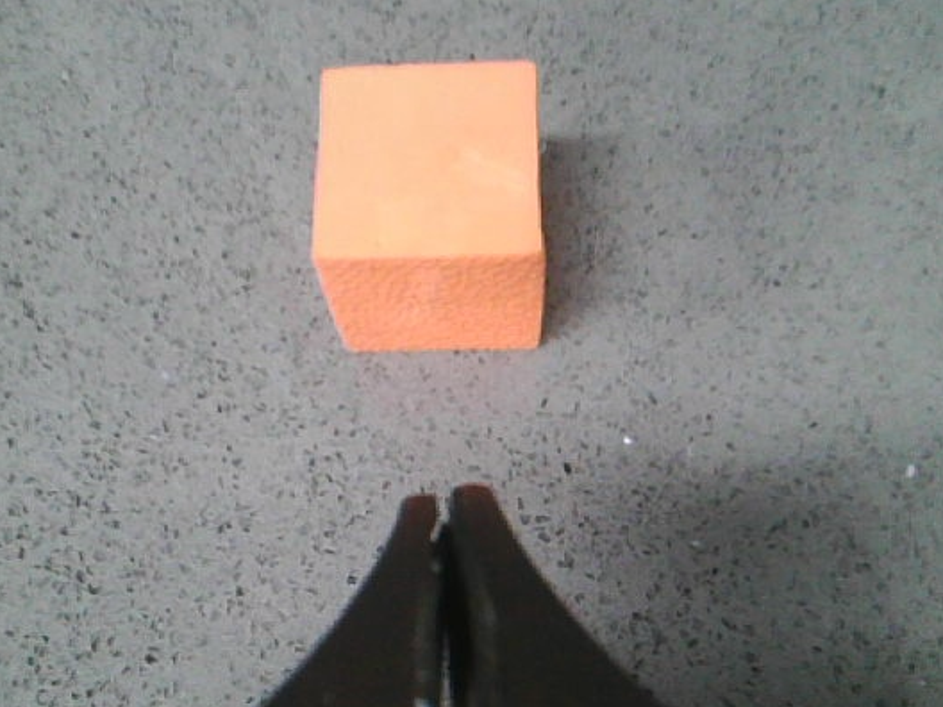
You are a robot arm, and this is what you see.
1. Give me the width of the orange block located at x=427, y=250, please. Round it.
0.06 metres
2. How long do you think the orange block located at x=427, y=250 is? Round it.
0.08 metres
3. What's the camera depth reading for the orange block located at x=427, y=250? Round it.
0.22 metres
